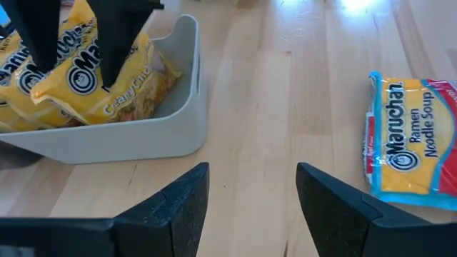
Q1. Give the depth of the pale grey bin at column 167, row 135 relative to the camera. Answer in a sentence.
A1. The camera is 21.1 centimetres from the pale grey bin at column 167, row 135.

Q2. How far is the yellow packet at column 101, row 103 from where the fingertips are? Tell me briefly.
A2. About 15.5 centimetres from the yellow packet at column 101, row 103.

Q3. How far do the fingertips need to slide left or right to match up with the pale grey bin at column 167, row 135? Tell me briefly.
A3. Looks like 6.8 centimetres to the left.

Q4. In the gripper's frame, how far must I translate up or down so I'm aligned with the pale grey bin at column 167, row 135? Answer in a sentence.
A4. In the end effector's frame, the vertical correction needed to align with the pale grey bin at column 167, row 135 is 2.1 centimetres down.

